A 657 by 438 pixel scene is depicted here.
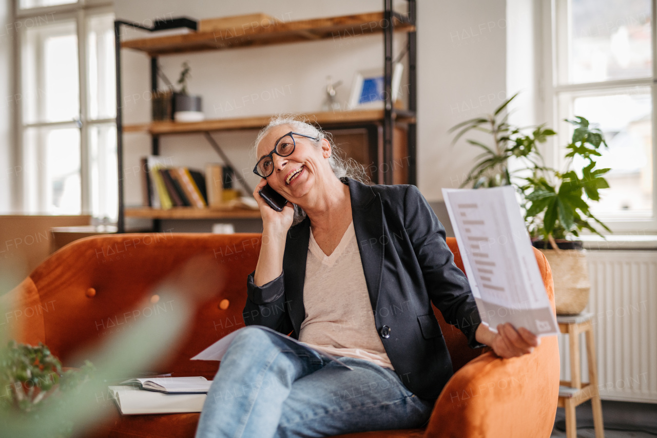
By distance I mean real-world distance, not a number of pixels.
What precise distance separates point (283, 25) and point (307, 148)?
145 centimetres

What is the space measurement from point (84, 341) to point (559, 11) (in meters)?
2.64

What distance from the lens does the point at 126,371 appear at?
192 centimetres

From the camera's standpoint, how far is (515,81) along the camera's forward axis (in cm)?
270

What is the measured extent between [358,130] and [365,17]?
52cm

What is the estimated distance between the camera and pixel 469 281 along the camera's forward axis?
3.72 ft

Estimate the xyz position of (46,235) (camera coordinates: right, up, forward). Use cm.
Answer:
(-149, -9, 298)

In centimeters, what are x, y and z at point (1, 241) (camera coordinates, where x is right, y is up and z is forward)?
(-176, -12, 302)

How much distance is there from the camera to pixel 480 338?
1220 millimetres

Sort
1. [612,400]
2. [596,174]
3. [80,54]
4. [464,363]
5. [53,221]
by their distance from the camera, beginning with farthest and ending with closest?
[80,54] → [53,221] → [612,400] → [596,174] → [464,363]

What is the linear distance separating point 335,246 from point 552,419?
691 millimetres

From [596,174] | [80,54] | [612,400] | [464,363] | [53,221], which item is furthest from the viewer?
[80,54]

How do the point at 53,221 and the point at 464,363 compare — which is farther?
the point at 53,221

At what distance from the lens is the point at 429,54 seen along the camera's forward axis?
2.75 metres

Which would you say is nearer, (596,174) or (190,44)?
(596,174)

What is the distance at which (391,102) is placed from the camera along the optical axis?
99.2 inches

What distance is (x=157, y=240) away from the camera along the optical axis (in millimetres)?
1991

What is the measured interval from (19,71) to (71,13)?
1.98 feet

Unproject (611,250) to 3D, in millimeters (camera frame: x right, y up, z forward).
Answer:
(1272, -143, 2529)

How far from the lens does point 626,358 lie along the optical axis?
2.51m

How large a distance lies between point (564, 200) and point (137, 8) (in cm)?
272

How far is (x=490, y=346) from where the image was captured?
3.92 ft

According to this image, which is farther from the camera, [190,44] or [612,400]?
[190,44]
